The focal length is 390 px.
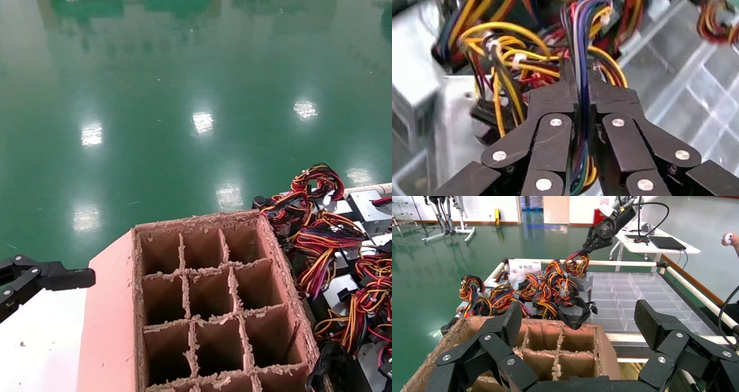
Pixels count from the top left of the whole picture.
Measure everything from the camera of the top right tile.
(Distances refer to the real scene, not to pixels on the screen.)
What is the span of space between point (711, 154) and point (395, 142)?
1.316 feet

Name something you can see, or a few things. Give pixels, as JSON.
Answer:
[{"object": "silver-grey power supply", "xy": [458, 114]}]

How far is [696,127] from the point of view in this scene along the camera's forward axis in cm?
55.2

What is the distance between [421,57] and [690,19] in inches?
18.25

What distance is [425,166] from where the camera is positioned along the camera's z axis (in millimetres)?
402

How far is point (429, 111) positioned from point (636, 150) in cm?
23.6

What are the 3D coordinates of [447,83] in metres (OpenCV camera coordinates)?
(-0.083, -0.010, 0.273)

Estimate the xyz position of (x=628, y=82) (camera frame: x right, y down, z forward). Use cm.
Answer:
(8.5, -2.2, 53.4)

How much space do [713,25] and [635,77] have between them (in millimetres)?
129

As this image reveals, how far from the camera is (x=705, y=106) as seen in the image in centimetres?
57.4

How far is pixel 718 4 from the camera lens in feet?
1.781

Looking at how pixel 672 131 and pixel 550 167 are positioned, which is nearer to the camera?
pixel 550 167

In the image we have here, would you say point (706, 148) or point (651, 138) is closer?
point (651, 138)

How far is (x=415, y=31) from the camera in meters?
0.286

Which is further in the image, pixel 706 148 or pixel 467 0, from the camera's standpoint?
pixel 706 148

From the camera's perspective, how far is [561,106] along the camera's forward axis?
0.129 m

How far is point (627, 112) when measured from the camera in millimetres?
125

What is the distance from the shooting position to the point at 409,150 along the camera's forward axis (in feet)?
1.309
